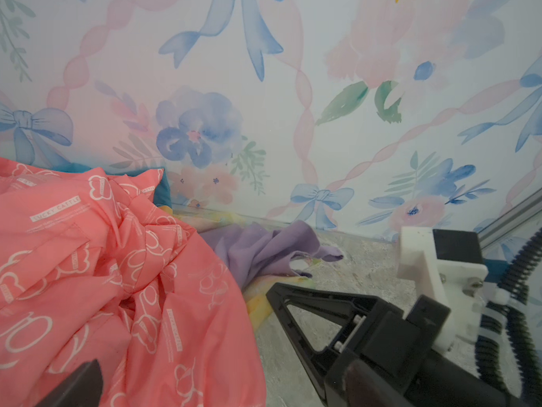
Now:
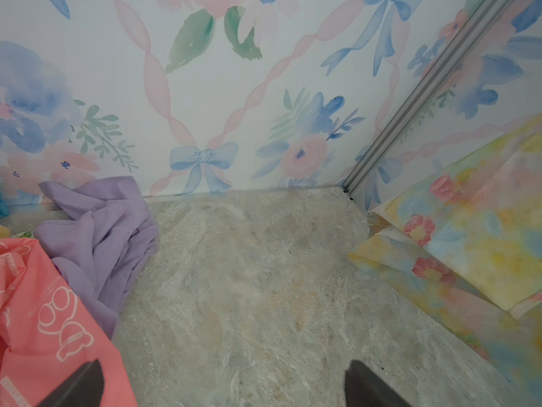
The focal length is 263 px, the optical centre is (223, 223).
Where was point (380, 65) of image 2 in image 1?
[526, 142]
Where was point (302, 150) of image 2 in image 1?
[416, 208]
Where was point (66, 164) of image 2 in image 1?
[216, 180]
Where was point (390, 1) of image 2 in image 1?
out of view
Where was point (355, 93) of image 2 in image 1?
[489, 164]
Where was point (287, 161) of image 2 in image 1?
[398, 216]
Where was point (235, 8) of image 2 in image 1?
[389, 82]
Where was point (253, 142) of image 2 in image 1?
[369, 191]
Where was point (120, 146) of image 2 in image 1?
[259, 174]
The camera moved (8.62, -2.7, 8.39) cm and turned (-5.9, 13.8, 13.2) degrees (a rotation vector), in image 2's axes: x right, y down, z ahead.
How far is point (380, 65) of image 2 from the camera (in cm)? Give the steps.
Same point in image 1: (526, 142)
Lens distortion: small, but non-square pixels can throw off triangulation
Depth by eye ≈ 53.7 cm
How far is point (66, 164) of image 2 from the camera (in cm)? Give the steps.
Same point in image 1: (216, 180)
Lens distortion: small
With the camera's turn undone = (216, 180) rotated by (5.9, -13.8, -13.2) degrees = (137, 160)
Disparity in x = 137 − 66 = 71 px
Pixels from centre = 137 − 223 = -86 px
Depth = (focal length × move right − pixels from centre × move ahead) ÷ disparity = (263 × 8.62 − (-86) × 8.39) ÷ 71 = (2267.06 − (-721.54)) ÷ 71 = 2988.6 ÷ 71 = 42.1 cm
